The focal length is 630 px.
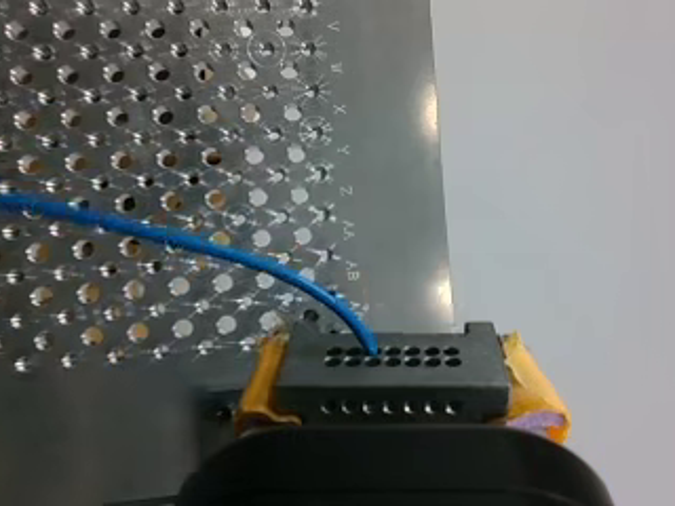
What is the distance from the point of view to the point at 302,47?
0.31 metres

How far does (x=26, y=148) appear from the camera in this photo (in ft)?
0.98

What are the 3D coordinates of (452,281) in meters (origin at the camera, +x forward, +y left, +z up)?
(0.334, -0.061, -0.015)

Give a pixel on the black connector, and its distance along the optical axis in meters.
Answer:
(391, 376), 0.111 meters

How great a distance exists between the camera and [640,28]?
34.5cm

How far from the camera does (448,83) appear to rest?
0.33m

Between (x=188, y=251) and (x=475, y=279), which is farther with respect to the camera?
(x=475, y=279)

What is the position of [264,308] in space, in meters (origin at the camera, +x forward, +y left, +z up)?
(0.308, 0.035, -0.027)

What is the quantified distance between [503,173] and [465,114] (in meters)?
0.04

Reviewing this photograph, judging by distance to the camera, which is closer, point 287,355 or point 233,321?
point 287,355

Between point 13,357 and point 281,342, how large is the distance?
0.721ft

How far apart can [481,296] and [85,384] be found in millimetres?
200

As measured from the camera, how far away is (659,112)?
34.7cm

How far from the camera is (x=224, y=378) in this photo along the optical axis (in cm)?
30.5

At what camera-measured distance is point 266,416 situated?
0.364 ft

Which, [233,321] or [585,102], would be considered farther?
[585,102]

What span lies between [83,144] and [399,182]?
148 mm

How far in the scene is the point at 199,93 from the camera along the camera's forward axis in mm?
307
